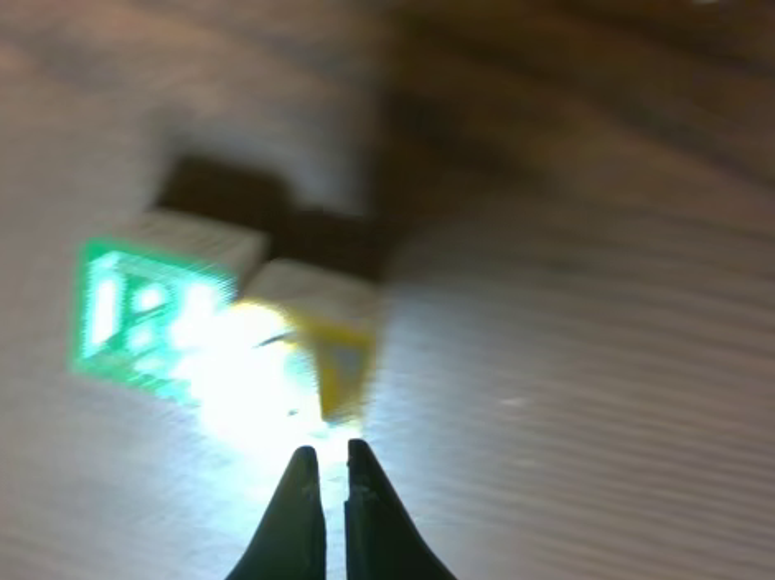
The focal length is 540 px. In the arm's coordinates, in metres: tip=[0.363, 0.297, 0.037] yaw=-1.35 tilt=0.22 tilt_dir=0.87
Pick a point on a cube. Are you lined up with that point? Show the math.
Cube: at (164, 272)
Spot straight below the gripper: (341, 386)
Error right in the picture ≈ -0.030 m
Error up in the picture ≈ 0.036 m
Picture right, in the arm's axes = (cos(yaw), sin(yaw)) = (cos(-1.35), sin(-1.35)) = (0.219, -0.976)
Picture up, in the arm's axes = (-sin(yaw), cos(yaw)) = (0.976, 0.219)
Move = error right × picture right + error up × picture up = -0.030 × (0.219, -0.976) + 0.036 × (0.976, 0.219) = (0.029, 0.037) m
Goal = tip + move = (0.363, 0.297) + (0.029, 0.037) = (0.392, 0.334) m
Distance to move = √(0.029² + 0.037²) = 0.047 m
Lined up (within 0.02 m)? 0.047 ≥ 0.02, so no
